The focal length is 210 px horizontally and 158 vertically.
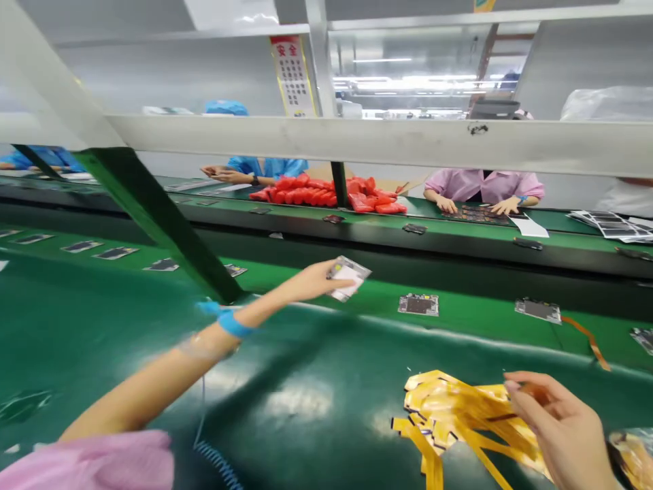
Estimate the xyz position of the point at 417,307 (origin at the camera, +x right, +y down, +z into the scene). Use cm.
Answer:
(20.6, 19.2, 45.4)

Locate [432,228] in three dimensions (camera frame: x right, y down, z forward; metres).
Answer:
(0.417, -0.086, 0.769)

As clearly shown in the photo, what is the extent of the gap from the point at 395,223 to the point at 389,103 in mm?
1773

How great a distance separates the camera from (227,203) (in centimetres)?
127.0

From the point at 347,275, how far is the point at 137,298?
0.63m

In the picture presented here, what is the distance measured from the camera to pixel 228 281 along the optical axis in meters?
0.54

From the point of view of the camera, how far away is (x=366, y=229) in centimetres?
82.1

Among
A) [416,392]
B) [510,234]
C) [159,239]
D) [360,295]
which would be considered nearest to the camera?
[416,392]

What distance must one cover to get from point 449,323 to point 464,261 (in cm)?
29.7

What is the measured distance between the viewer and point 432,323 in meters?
0.41

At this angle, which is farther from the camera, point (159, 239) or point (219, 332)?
point (159, 239)

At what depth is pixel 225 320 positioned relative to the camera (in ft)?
1.18

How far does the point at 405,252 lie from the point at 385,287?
20.2cm

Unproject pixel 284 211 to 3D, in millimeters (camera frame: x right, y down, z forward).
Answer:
(-182, -208, 1096)

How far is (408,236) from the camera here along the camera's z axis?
74.2 cm

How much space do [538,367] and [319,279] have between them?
1.500 ft

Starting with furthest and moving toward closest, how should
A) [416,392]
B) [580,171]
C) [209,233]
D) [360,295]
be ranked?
[209,233]
[360,295]
[416,392]
[580,171]

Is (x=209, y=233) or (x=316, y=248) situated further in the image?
(x=209, y=233)

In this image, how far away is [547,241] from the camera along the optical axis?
59.1 centimetres

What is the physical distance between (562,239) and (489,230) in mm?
270

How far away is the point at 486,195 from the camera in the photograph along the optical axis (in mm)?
927

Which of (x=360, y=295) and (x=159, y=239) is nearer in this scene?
(x=159, y=239)

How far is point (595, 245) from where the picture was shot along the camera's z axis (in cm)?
53.1
